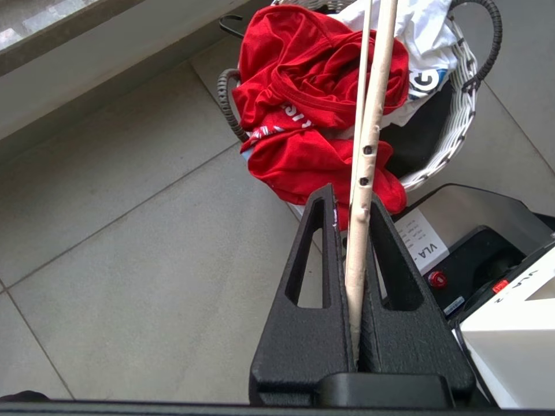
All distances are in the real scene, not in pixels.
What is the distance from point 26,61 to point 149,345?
0.582m

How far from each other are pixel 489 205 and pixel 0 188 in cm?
99.4

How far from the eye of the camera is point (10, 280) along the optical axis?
85.1 cm

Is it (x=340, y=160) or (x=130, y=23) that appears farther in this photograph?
(x=130, y=23)

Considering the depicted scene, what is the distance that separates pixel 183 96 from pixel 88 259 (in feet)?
1.386

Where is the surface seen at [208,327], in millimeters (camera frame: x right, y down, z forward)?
(-149, 261, 847)

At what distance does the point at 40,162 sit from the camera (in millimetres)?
881

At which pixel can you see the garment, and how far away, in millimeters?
[309,103], 490 millimeters

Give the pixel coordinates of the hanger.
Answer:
[369,115]

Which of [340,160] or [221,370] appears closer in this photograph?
[340,160]

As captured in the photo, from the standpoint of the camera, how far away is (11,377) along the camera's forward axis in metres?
0.823

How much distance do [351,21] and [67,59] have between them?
515 millimetres

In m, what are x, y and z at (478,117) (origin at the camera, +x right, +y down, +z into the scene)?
(0.506, -0.229, 0.923)

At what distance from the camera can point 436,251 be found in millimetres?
622

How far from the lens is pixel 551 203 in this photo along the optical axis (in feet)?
2.965

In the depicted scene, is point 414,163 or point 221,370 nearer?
point 414,163

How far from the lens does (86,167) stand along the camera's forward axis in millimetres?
886

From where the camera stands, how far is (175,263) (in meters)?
0.864

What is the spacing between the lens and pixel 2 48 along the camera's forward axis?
0.636 m
